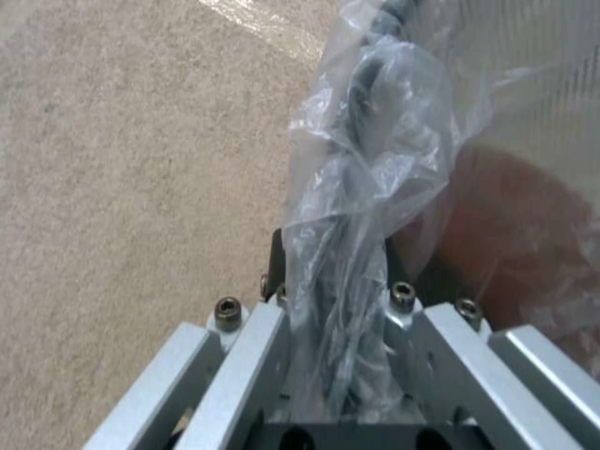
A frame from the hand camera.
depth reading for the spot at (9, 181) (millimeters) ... 353
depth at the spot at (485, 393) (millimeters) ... 64
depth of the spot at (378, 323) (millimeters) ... 99
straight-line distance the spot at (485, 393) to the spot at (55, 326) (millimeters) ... 390
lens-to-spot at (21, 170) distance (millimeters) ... 357
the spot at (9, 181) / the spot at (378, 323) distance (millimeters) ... 452
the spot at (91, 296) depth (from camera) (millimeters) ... 323
